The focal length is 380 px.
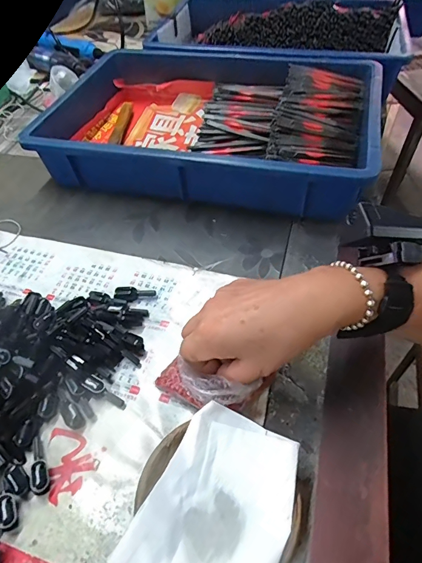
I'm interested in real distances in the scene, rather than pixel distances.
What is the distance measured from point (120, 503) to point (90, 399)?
0.286 feet

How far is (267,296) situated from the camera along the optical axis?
0.879 ft

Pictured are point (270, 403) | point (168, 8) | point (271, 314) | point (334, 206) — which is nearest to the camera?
point (271, 314)

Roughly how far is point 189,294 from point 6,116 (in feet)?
1.718

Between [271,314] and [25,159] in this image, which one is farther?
[25,159]

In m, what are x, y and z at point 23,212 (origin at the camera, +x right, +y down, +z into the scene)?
(-0.251, -0.093, 0.504)

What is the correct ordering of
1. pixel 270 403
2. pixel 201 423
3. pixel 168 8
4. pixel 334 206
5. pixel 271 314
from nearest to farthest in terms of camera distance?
1. pixel 271 314
2. pixel 201 423
3. pixel 270 403
4. pixel 334 206
5. pixel 168 8

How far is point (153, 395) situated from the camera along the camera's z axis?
1.074 feet

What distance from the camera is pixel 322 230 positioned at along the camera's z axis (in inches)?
17.34

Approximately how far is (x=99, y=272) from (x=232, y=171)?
0.186 m

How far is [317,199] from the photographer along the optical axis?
417 millimetres

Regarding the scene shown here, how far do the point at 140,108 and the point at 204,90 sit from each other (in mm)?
114

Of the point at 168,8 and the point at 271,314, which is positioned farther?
the point at 168,8

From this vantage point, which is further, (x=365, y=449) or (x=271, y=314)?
(x=365, y=449)

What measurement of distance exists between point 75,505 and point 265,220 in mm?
342

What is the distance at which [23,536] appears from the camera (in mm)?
269

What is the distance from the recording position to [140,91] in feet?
2.172

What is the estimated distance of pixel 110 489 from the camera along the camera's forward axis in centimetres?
28.4

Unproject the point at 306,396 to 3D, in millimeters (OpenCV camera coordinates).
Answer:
(81, 97, 318)

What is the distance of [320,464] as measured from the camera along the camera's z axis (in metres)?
0.285

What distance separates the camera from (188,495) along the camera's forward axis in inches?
10.67

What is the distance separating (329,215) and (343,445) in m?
0.251

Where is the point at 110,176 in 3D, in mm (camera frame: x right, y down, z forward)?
(-129, -135, 484)
